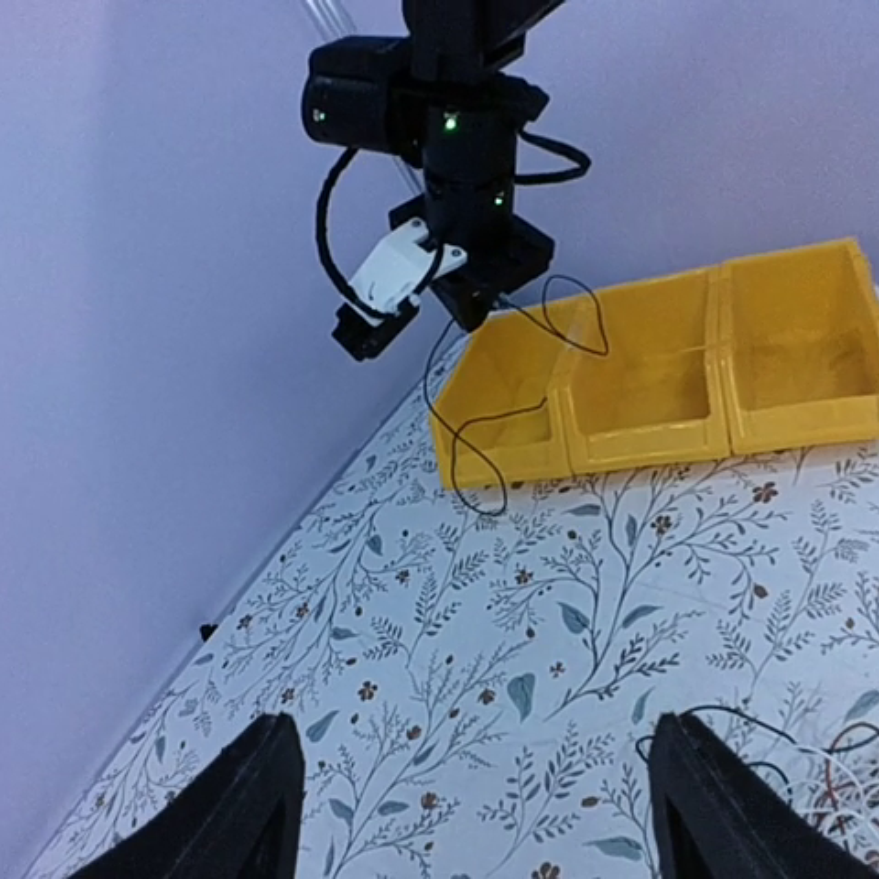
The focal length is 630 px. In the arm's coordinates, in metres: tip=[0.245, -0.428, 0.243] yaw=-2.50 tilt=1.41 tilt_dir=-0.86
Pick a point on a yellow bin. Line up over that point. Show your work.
Yellow bin: pixel (810, 431)
Going straight down, the gripper lands: below the picture
Error right in the picture ≈ 0.148 m
Error up in the picture ≈ 0.253 m
Picture right, in the arm's axes = (cos(yaw), sin(yaw)) = (cos(-2.50), sin(-2.50)) = (-0.801, -0.598)
Picture up, in the arm's axes = (-sin(yaw), cos(yaw)) = (0.598, -0.801)
Move = error right × picture right + error up × picture up = 0.148 × (-0.801, -0.598) + 0.253 × (0.598, -0.801) = (0.033, -0.291) m
Goal = tip + move = (0.245, -0.428) + (0.033, -0.291) = (0.278, -0.719) m
Length of the move = √(0.033² + (-0.291)²) = 0.293 m
Lined up before the move (within 0.02 m)? 0.293 ≥ 0.02, so no
